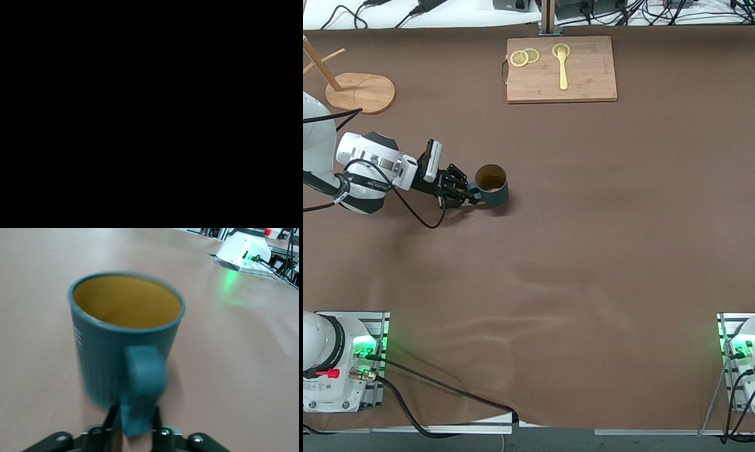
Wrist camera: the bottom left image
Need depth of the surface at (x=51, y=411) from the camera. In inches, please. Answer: 6.1 in
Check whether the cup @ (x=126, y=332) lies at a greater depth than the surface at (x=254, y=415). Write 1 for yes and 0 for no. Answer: 0
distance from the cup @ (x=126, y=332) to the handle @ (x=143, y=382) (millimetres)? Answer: 29 mm
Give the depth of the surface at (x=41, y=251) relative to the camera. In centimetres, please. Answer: 45.2 cm
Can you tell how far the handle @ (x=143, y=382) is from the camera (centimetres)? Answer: 10.2 cm
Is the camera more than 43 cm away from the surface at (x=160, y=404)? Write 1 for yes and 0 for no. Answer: 0
